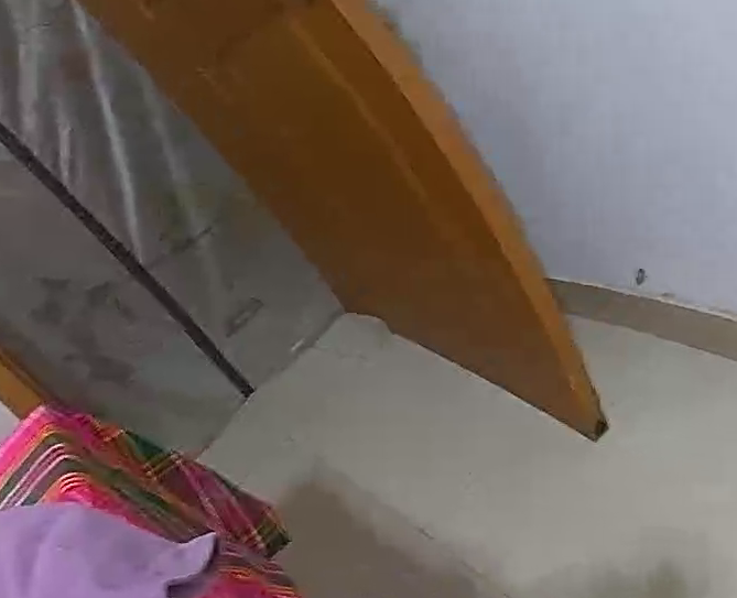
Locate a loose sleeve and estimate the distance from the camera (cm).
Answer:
(68, 591), 27.4 cm

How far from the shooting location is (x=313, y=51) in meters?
0.967

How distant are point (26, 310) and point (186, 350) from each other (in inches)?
18.33

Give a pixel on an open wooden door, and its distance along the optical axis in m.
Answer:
(366, 96), 0.969 m

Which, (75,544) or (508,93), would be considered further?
(508,93)

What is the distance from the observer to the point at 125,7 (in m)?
1.395

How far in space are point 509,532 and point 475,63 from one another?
82.2 centimetres

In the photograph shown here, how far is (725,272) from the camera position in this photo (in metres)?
1.019

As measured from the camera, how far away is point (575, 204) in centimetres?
125.9

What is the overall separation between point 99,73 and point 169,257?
558mm

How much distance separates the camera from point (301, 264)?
2025 mm

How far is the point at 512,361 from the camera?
1.266 m

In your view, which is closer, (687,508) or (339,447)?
(687,508)

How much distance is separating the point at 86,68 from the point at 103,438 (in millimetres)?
1394

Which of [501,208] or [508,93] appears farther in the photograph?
[508,93]

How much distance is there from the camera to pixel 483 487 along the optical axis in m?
1.213

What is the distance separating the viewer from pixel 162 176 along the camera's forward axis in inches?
70.24

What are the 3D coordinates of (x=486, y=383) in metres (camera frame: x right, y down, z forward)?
(0.256, 0.171, 1.447)

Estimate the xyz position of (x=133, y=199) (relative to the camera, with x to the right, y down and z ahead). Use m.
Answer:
(-0.609, -0.287, 1.748)
